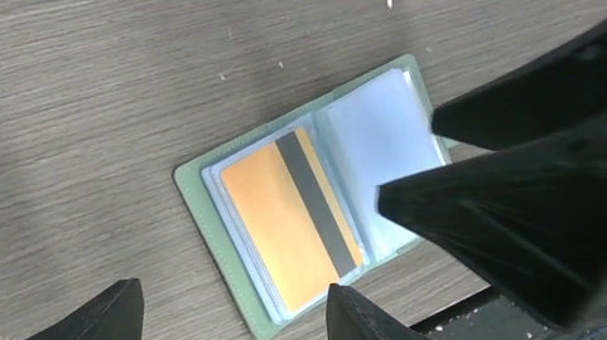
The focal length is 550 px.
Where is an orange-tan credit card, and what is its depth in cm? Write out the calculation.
Location: (276, 187)
Edge pixels: (252, 242), (337, 200)
Size in the image = sqrt((337 - 252)**2 + (242 - 200)**2) = 95 px
True size ~ 5.4 cm
Depth = focal length * true size / size in the image = 550 * 5.4 / 95 = 31.3 cm
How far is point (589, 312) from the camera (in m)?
0.17
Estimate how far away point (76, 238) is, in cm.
26.1
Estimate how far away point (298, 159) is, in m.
0.29
